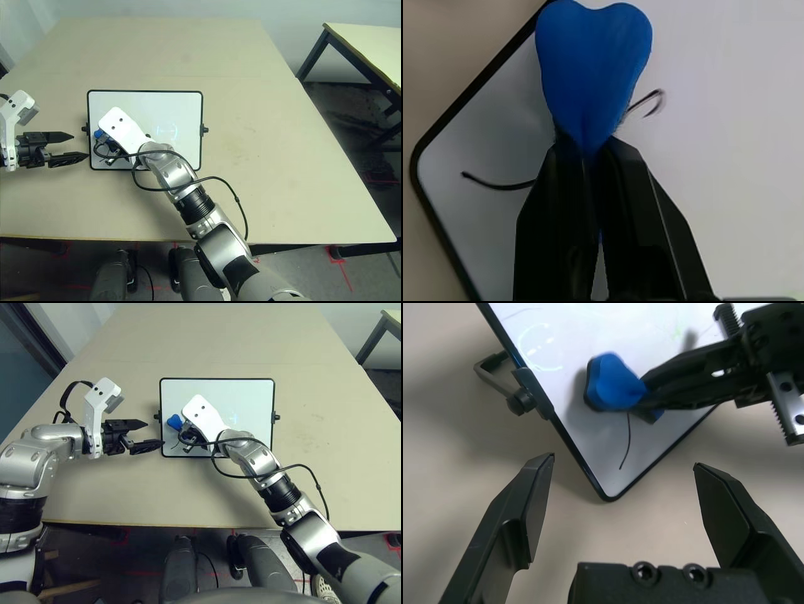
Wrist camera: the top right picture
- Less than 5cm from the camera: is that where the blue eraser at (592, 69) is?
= No
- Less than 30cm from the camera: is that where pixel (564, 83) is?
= Yes
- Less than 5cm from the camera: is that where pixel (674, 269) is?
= No
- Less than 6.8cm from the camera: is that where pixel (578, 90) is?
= No
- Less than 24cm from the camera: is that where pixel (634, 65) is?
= Yes
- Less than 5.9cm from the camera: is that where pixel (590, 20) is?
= No
